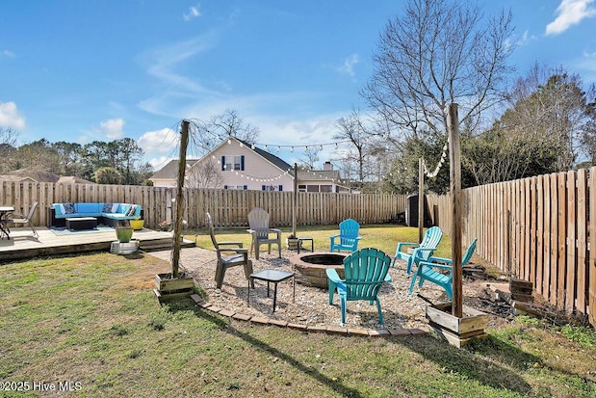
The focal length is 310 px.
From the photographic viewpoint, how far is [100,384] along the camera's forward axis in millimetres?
2164

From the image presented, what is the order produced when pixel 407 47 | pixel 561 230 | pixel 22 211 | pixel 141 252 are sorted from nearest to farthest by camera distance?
1. pixel 561 230
2. pixel 141 252
3. pixel 22 211
4. pixel 407 47

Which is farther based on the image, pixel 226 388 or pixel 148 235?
pixel 148 235

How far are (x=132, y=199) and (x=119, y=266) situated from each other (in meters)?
6.91

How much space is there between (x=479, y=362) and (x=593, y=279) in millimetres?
1488

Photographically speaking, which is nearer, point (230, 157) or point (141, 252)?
point (141, 252)

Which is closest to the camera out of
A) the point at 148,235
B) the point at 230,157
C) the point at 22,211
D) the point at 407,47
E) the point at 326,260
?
the point at 326,260

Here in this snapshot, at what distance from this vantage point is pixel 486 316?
113 inches

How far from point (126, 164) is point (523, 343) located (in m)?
34.9

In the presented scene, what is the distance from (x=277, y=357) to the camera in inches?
100

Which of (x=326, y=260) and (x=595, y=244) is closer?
(x=595, y=244)

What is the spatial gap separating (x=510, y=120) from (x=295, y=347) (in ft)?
53.8

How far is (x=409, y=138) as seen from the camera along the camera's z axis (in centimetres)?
1573

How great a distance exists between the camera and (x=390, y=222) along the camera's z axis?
53.0 ft

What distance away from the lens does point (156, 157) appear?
14.7 ft

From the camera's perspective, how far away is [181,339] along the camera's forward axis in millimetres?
2842

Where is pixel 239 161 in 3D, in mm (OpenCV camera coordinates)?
(-4375, -2786, 22815)

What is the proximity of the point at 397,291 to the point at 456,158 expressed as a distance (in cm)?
236

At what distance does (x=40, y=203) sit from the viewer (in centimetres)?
1020

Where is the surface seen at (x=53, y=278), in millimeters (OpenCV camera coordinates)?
(-3715, 1200, 4680)

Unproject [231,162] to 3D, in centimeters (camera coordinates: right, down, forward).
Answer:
(-497, -273, 2291)

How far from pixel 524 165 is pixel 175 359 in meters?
12.5

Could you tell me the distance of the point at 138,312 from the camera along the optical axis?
346cm
